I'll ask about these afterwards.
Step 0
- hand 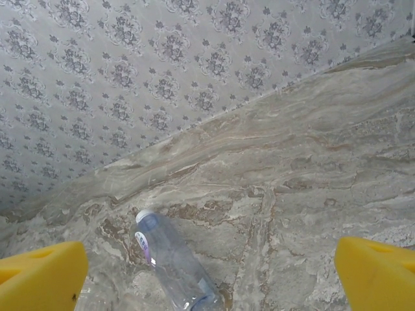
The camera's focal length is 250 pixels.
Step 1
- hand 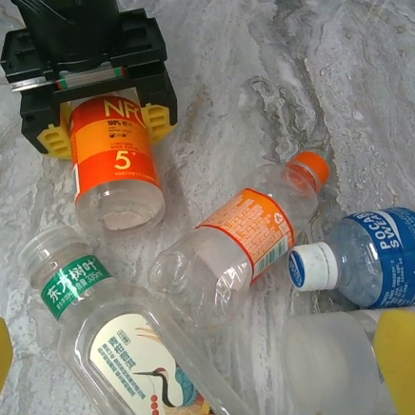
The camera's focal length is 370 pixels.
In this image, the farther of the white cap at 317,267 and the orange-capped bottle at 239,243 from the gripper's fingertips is the white cap.
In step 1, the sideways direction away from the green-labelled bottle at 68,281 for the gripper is right.
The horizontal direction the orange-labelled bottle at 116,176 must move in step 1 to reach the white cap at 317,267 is right.
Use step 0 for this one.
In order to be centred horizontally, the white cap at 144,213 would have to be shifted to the right.
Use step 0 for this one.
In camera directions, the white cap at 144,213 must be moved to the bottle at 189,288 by 7.8 cm right, 8.5 cm down and 6.7 cm back.
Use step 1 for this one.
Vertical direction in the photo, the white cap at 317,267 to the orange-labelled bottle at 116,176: up.
